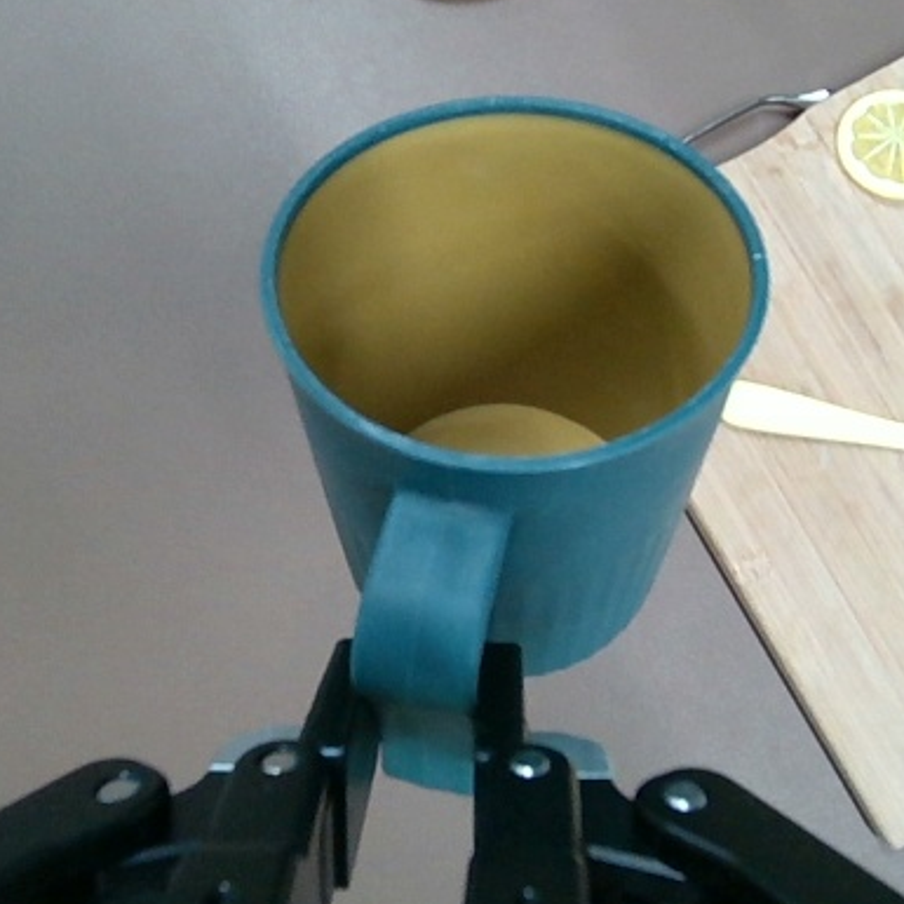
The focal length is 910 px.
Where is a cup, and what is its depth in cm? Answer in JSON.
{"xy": [515, 287], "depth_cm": 20.3}
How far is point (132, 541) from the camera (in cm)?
45.5
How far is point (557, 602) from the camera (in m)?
0.16
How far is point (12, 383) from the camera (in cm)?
46.8
